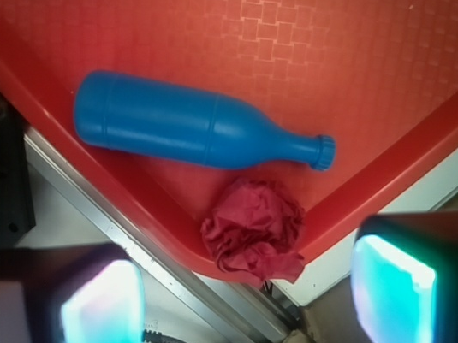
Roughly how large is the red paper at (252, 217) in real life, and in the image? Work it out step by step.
Actual span ~ 4.4 cm
Edge pixels: (251, 283), (253, 180)
Apparent span = sqrt((253 - 251)**2 + (283 - 180)**2) = 103 px
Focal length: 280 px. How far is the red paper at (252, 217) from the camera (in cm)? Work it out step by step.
Distance from the camera = focal length * actual span / apparent span = 280 * 4.4 / 103 = 12.0 cm
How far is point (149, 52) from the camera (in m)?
0.129
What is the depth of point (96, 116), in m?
0.103
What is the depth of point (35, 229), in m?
0.146
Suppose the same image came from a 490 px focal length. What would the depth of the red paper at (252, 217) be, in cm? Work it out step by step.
Distance from the camera = focal length * actual span / apparent span = 490 * 4.4 / 103 = 20.9 cm
